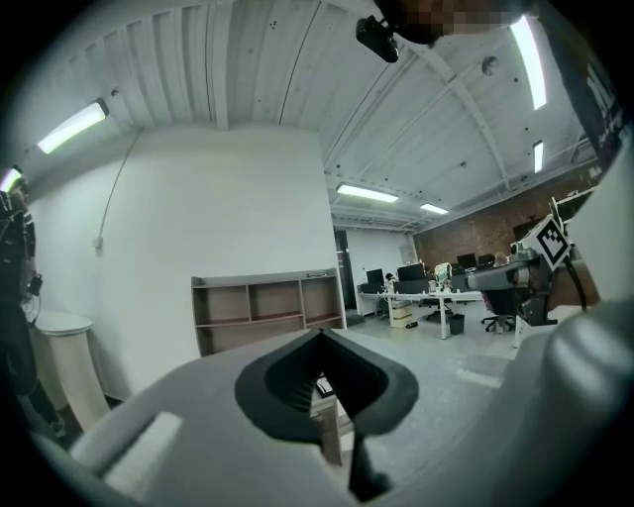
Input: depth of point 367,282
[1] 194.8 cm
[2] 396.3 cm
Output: [2] 396.3 cm
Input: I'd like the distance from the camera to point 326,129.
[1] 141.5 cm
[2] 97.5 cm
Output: [1] 141.5 cm
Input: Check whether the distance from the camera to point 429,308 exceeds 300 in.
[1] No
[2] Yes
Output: [1] No
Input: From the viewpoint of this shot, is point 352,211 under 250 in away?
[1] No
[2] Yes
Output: [2] Yes
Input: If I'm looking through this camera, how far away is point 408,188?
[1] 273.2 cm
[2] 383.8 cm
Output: [1] 273.2 cm
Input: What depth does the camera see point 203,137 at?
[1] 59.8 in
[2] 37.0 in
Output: [2] 37.0 in
